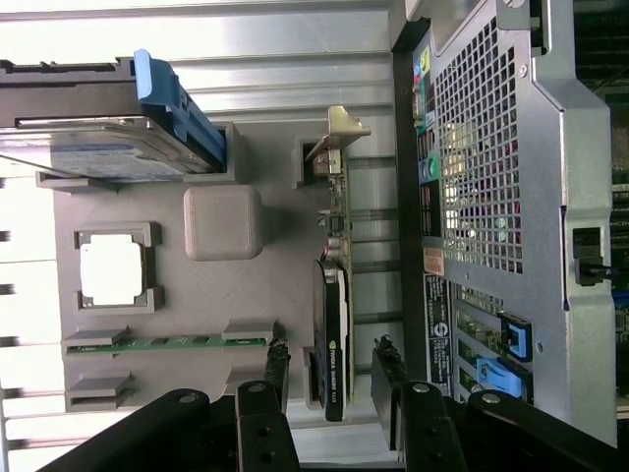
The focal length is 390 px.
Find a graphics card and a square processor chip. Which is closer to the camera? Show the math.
Graphics card: at (335, 294), depth ≈ 21.4 cm
Square processor chip: at (109, 272), depth ≈ 26.9 cm
Compare the depths: 21.4 < 26.9
Closer: graphics card
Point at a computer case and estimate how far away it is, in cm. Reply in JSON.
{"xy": [491, 147], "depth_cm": 17.4}
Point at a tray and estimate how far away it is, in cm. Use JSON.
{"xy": [197, 294], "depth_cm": 28.9}
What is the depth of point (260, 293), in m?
0.291
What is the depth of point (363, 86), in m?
0.292
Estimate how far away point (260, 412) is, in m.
0.094
